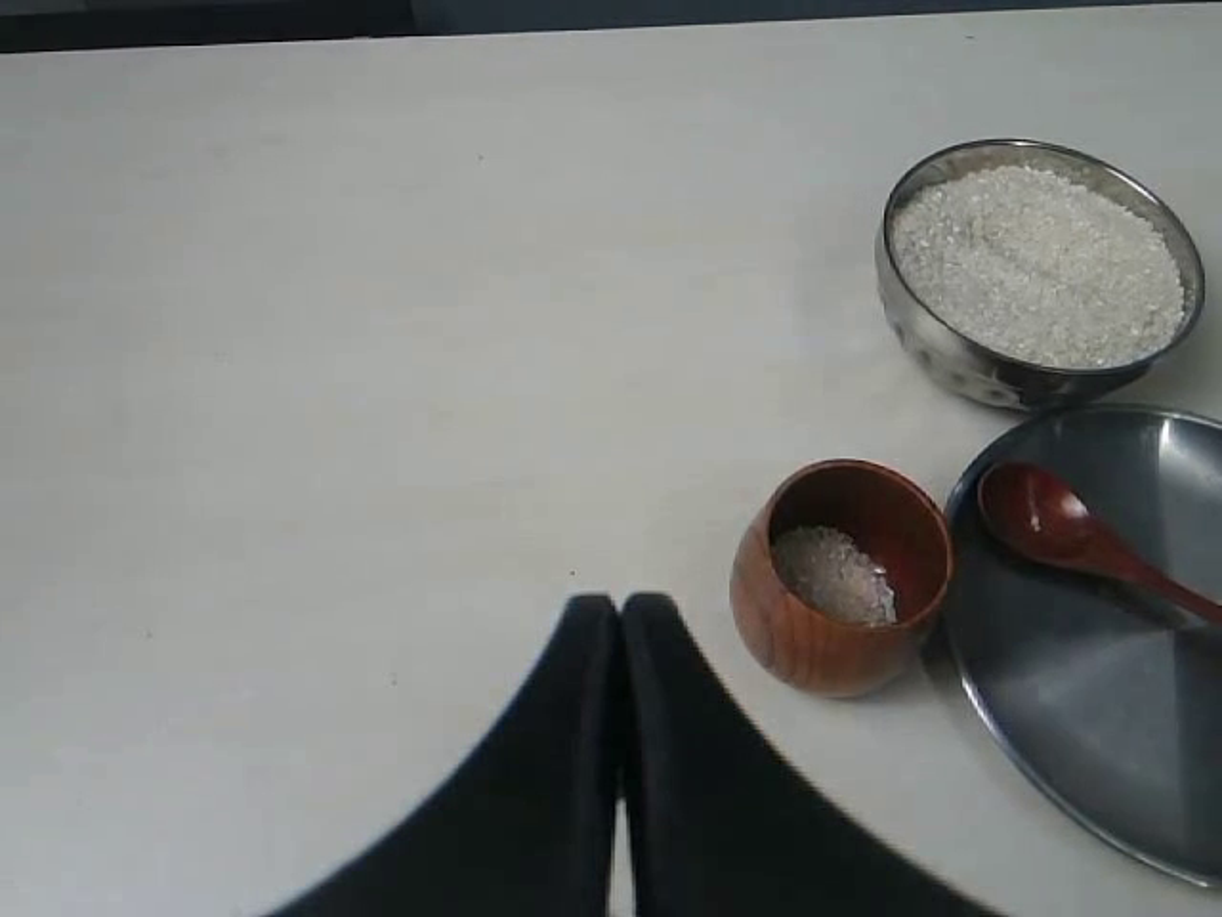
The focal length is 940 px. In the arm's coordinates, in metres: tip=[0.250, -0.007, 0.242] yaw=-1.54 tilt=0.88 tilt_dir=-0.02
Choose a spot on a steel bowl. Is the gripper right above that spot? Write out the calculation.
Steel bowl: at (961, 363)
Where the gripper would land: (567, 861)
Gap right in the picture ≈ 0.163 m
Gap up in the picture ≈ 0.190 m
Picture right, in the arm's axes = (cos(yaw), sin(yaw)) = (cos(-1.54), sin(-1.54)) = (0.031, -1.000)
Picture up, in the arm's axes = (-sin(yaw), cos(yaw)) = (1.000, 0.031)
Move = gap right * picture right + gap up * picture up = 0.163 * (0.031, -1.000) + 0.190 * (1.000, 0.031) = (0.195, -0.157) m
Target = tip + move = (0.250, -0.007) + (0.195, -0.157) = (0.445, -0.164) m
Distance to move = sqrt(0.195^2 + (-0.157)^2) = 0.250 m
Lined up (within 0.02 m)? 0.250 >= 0.02, so no
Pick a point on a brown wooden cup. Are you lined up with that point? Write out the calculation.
Brown wooden cup: at (812, 650)
Where the gripper would land: (567, 861)
Gap right in the picture ≈ 0.082 m
Gap up in the picture ≈ 0.062 m
Picture right, in the arm's axes = (cos(yaw), sin(yaw)) = (cos(-1.54), sin(-1.54)) = (0.031, -1.000)
Picture up, in the arm's axes = (-sin(yaw), cos(yaw)) = (1.000, 0.031)
Move = gap right * picture right + gap up * picture up = 0.082 * (0.031, -1.000) + 0.062 * (1.000, 0.031) = (0.065, -0.080) m
Target = tip + move = (0.250, -0.007) + (0.065, -0.080) = (0.315, -0.087) m
Distance to move = sqrt(0.065^2 + (-0.080)^2) = 0.103 m
Lined up (within 0.02 m)? 0.103 >= 0.02, so no
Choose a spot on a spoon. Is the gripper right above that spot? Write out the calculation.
Spoon: at (1033, 514)
Where the gripper would land: (567, 861)
Gap right in the picture ≈ 0.199 m
Gap up in the picture ≈ 0.137 m
Picture right, in the arm's axes = (cos(yaw), sin(yaw)) = (cos(-1.54), sin(-1.54)) = (0.031, -1.000)
Picture up, in the arm's axes = (-sin(yaw), cos(yaw)) = (1.000, 0.031)
Move = gap right * picture right + gap up * picture up = 0.199 * (0.031, -1.000) + 0.137 * (1.000, 0.031) = (0.143, -0.195) m
Target = tip + move = (0.250, -0.007) + (0.143, -0.195) = (0.393, -0.202) m
Distance to move = sqrt(0.143^2 + (-0.195)^2) = 0.242 m
Lined up (within 0.02 m)? 0.242 >= 0.02, so no
